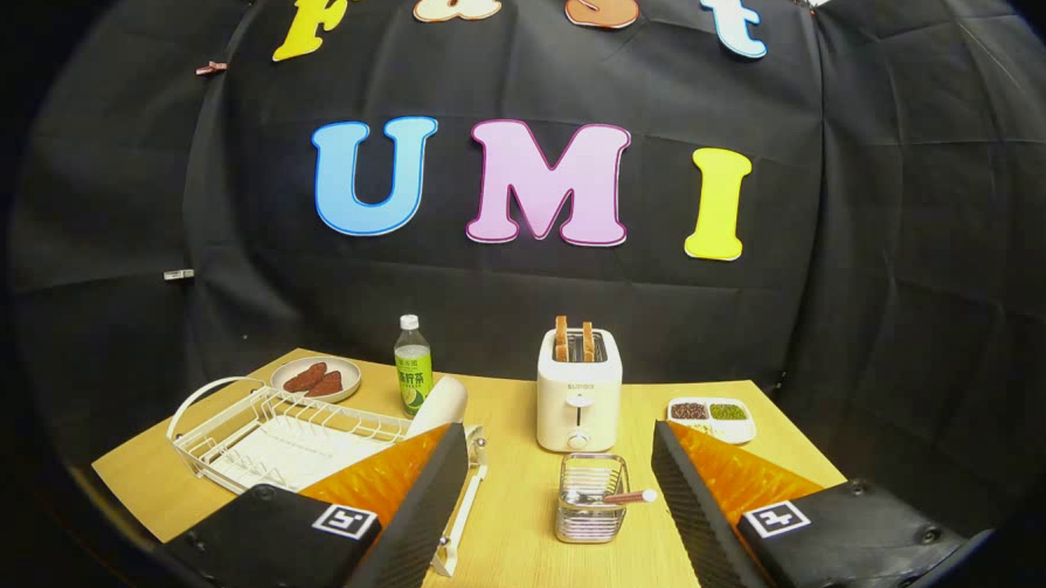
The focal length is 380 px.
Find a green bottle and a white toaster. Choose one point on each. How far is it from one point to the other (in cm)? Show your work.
Green bottle: pixel (414, 355), depth ~ 55.3 cm
White toaster: pixel (575, 382), depth ~ 48.6 cm
Offset in the image plane ~ 25.0 cm
Depth offset = 55.3 - 48.6 = 6.7 cm
Straight-line distance = sqrt(offset in the image plane**2 + depth offset**2) = sqrt(25.0**2 + 6.7**2) = 25.9 cm
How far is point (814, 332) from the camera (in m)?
0.91
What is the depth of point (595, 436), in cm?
50.2
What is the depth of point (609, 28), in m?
0.78
